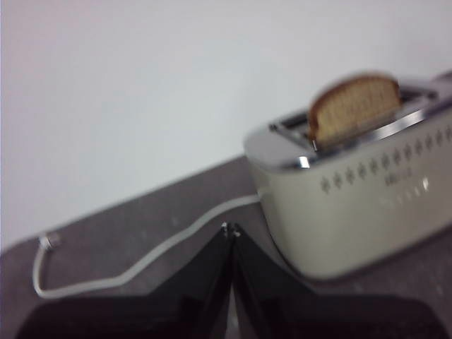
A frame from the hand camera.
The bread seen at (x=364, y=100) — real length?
10.5 centimetres
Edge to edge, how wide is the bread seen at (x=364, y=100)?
5.3 centimetres
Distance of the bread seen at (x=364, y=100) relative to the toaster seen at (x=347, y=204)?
10.8 centimetres
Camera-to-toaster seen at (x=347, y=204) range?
33.3 centimetres
